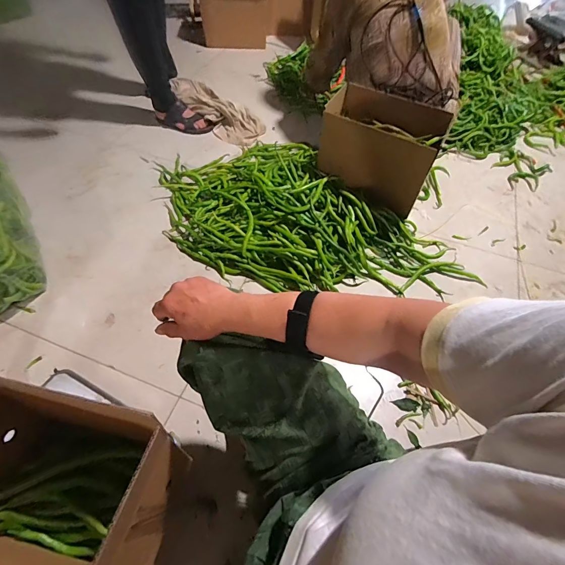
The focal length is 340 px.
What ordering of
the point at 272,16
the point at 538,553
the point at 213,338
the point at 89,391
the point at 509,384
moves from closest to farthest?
the point at 538,553, the point at 509,384, the point at 213,338, the point at 89,391, the point at 272,16

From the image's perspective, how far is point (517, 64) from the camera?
168.3 centimetres

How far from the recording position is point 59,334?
0.912 metres

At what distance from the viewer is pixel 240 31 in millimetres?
1839

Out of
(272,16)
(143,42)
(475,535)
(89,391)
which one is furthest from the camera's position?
(272,16)

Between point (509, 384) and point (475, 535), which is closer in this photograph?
point (475, 535)

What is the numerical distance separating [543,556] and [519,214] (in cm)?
136.1

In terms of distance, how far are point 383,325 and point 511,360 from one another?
131 mm

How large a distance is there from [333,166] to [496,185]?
0.685m

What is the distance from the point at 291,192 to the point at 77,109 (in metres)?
1.182

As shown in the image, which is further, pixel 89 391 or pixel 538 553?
pixel 89 391

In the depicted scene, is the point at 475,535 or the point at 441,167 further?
the point at 441,167

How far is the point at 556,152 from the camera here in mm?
1412

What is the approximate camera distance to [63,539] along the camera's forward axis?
56.2cm

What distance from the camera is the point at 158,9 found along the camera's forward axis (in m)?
1.242

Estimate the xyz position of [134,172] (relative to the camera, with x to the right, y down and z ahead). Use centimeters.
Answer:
(-56.2, -41.8, 127.9)

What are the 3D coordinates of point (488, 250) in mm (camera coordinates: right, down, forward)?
(675, -105, 1107)

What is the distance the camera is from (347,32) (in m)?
1.114

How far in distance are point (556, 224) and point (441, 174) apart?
16.76 inches

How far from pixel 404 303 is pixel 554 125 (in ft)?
5.657

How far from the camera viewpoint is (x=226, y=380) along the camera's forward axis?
440 millimetres

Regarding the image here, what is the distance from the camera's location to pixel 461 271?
3.460ft

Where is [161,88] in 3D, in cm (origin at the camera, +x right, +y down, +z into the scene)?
(-49.3, -79.0, 137.0)
